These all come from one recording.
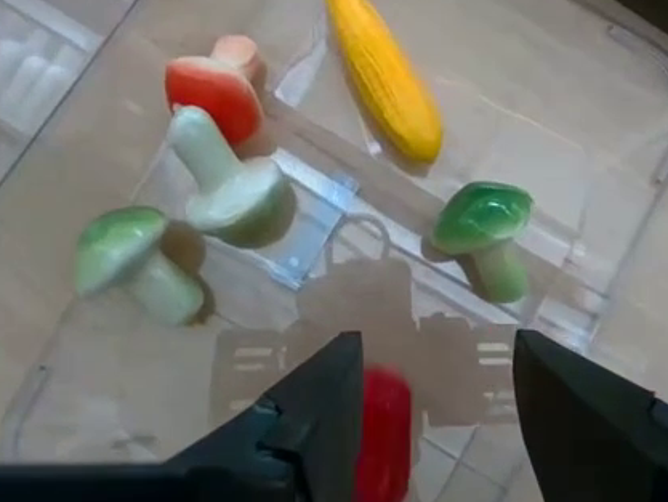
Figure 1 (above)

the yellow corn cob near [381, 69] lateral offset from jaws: left by 13 millimeters
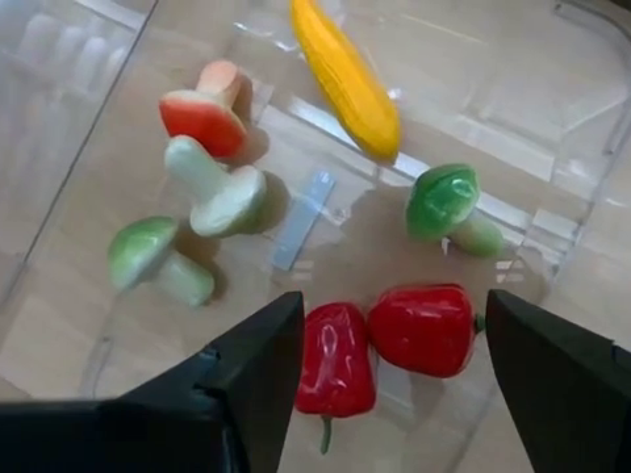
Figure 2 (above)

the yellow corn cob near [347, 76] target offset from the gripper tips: left by 14 millimeters; up by 55 millimeters; forward by 55 millimeters
